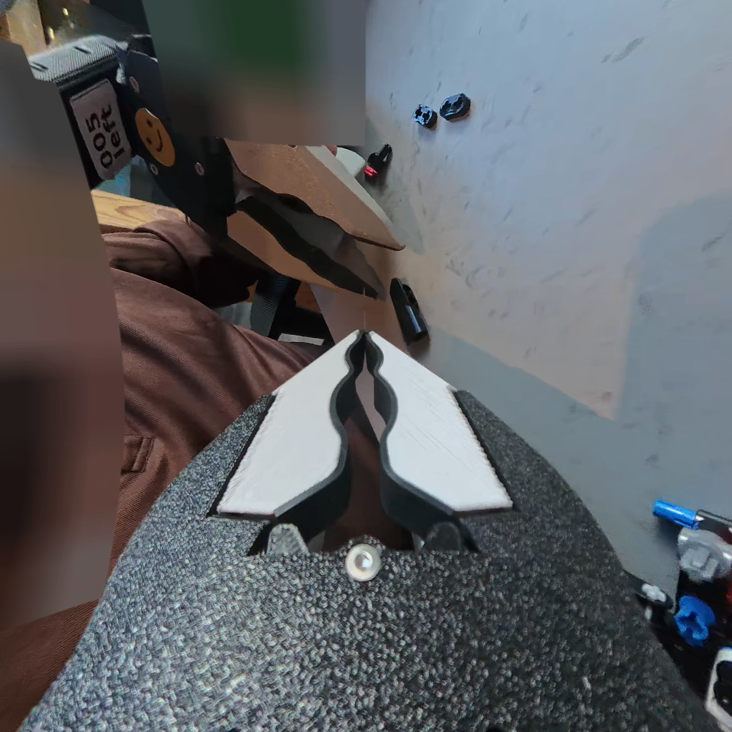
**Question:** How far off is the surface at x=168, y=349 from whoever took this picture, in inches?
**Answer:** It's about 10.3in away.

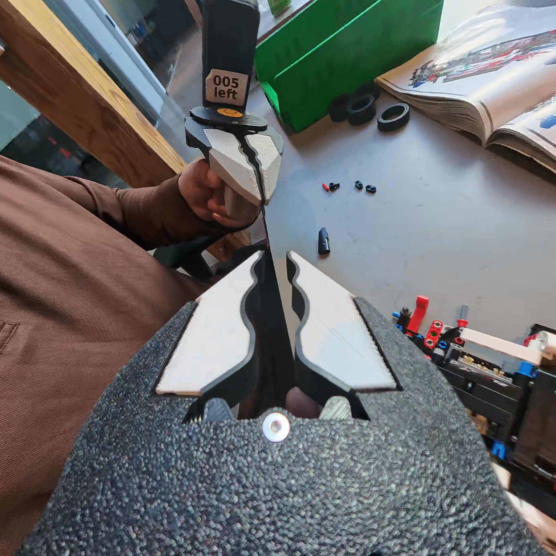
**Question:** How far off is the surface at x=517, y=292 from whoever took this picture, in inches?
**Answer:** It's about 7.7in away.

